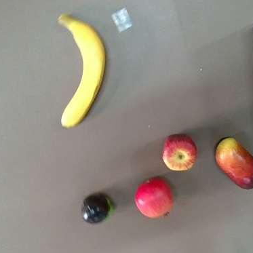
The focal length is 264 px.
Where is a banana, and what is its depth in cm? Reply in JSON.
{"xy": [86, 75], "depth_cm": 45.4}
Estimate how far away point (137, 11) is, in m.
0.441
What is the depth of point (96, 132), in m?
0.528
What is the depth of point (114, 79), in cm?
48.7
